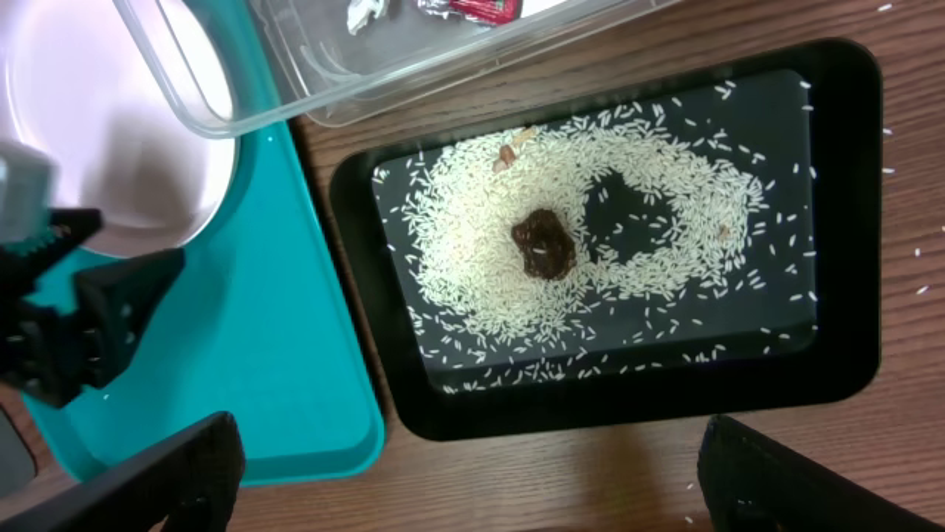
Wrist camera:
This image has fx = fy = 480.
Query: is the black tray at x=824, y=364 left of the jaws
Result: No.
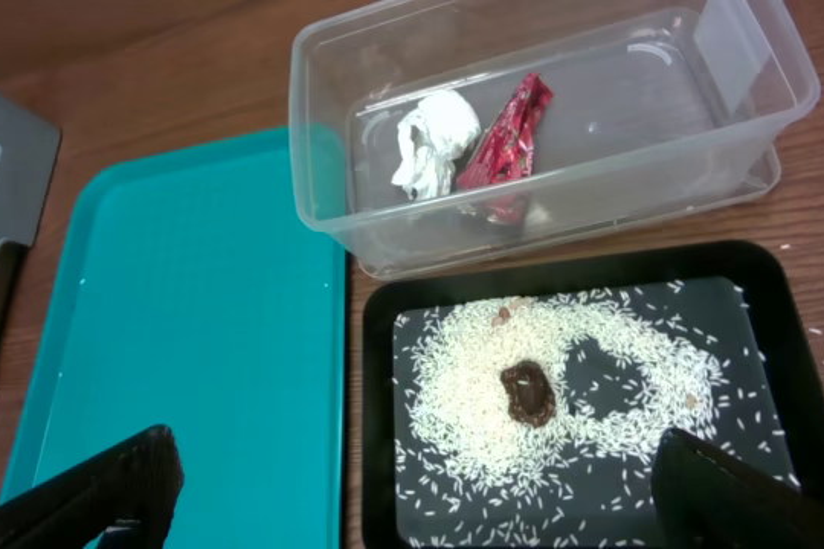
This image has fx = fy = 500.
Query: is the black tray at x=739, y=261 left of the jaws
Result: No.
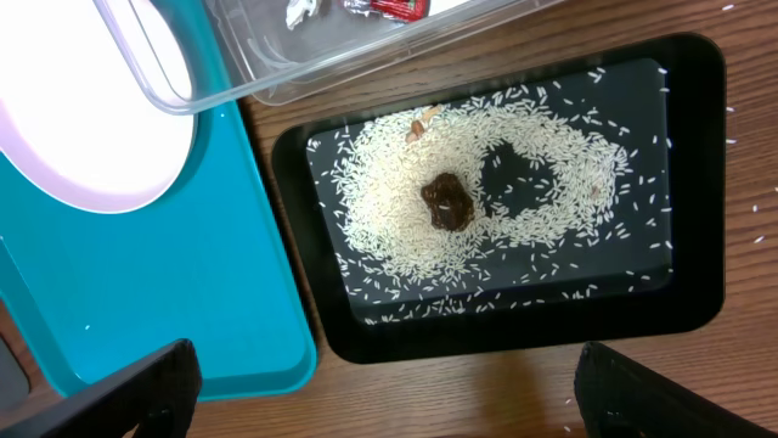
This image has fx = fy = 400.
Query: is the black tray at x=676, y=303 left of the jaws
Result: No.
